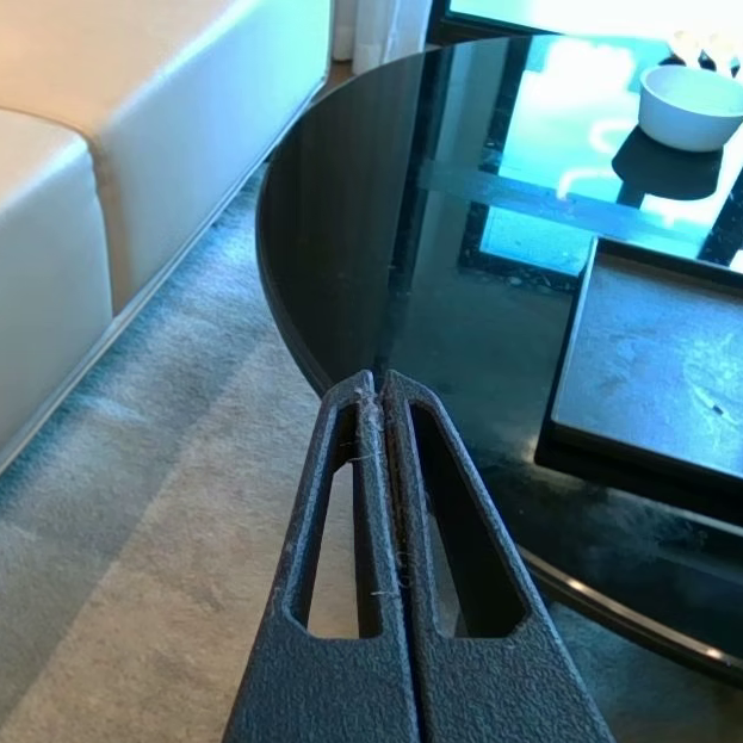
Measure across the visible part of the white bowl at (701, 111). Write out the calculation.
Physical size ≈ 10.2 cm
Edge pixels: (640, 96), (741, 121)
Size in the image = √((741 - 640)² + (121 - 96)²) = 104 px
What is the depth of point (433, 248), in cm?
66.9
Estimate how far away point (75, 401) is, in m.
1.136
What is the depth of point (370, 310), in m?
0.609
